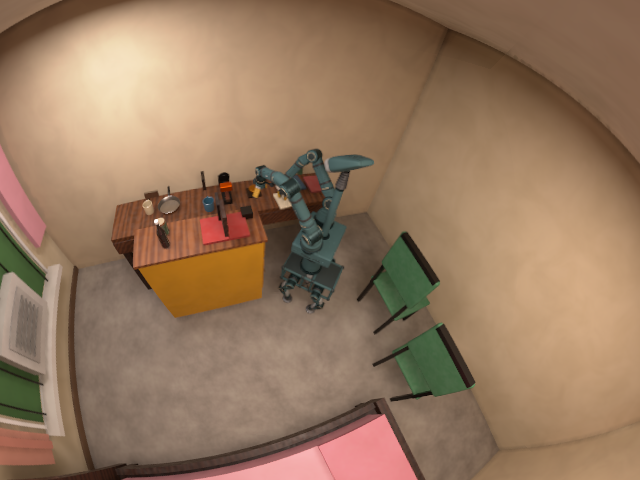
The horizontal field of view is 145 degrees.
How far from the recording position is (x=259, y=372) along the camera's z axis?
1976 mm

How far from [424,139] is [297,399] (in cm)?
276.8

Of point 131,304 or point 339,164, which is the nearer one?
point 339,164

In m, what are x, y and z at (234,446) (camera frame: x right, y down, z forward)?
(-0.705, 1.703, 1.507)

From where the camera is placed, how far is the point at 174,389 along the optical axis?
1674 mm

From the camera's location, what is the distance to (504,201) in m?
1.67

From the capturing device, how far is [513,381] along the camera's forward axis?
1655 millimetres

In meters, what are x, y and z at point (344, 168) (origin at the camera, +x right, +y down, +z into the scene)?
(0.128, -0.374, 1.280)

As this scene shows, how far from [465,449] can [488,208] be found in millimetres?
2499

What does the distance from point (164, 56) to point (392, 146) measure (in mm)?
2406

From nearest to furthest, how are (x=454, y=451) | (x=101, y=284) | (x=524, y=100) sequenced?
(x=524, y=100) < (x=454, y=451) < (x=101, y=284)

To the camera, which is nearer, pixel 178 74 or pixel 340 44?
pixel 178 74

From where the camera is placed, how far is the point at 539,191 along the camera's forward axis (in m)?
1.35

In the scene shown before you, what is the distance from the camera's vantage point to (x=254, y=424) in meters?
1.67

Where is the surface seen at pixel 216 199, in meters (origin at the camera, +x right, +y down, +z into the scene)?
(-0.642, -0.251, 1.464)

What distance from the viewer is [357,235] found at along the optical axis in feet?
10.58

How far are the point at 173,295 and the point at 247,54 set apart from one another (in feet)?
6.21

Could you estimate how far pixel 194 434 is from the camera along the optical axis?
1480 millimetres

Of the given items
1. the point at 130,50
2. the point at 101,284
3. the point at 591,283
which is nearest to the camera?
the point at 130,50

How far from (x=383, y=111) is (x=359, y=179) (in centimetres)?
90.6

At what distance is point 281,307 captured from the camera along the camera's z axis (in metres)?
2.42

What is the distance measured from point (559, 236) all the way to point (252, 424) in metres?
2.83

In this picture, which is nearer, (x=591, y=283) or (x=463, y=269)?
(x=591, y=283)
